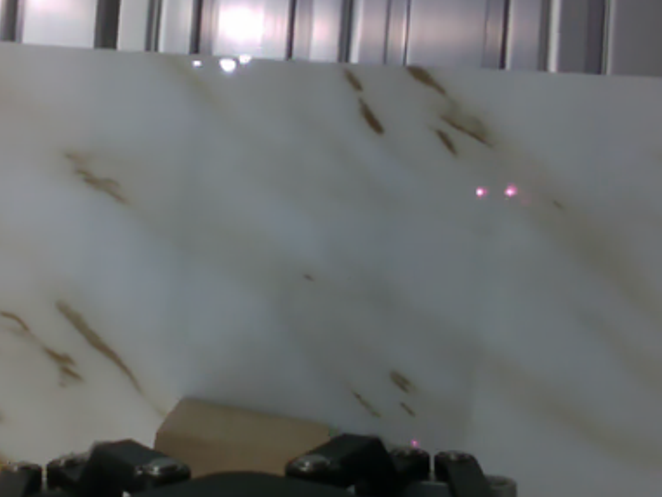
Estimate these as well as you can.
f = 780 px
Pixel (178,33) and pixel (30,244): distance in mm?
106
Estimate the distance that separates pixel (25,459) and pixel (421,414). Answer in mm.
159
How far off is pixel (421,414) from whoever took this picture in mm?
318
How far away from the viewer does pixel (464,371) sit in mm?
320
